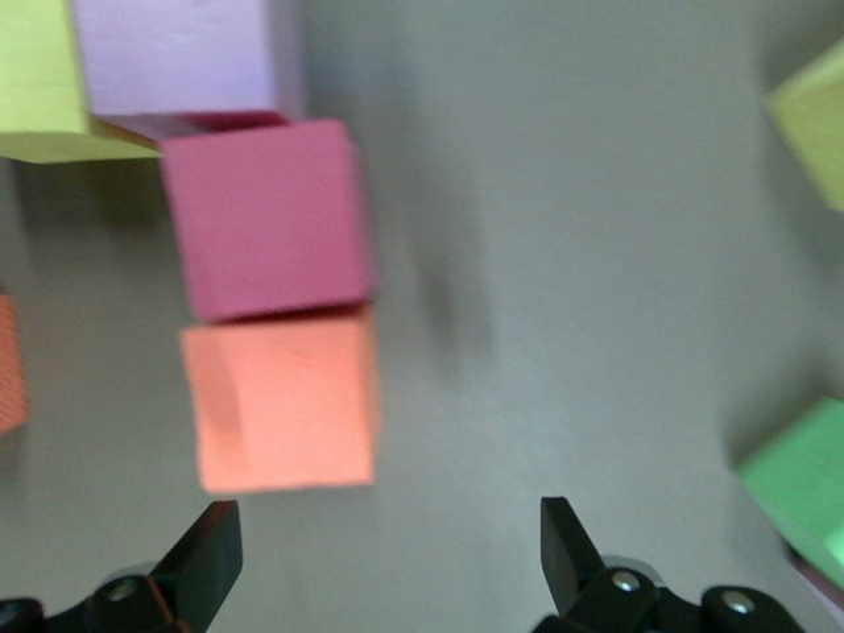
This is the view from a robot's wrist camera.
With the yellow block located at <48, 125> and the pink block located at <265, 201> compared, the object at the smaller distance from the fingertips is the pink block.
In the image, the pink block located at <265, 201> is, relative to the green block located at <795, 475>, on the left.
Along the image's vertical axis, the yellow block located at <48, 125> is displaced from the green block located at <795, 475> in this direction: up.
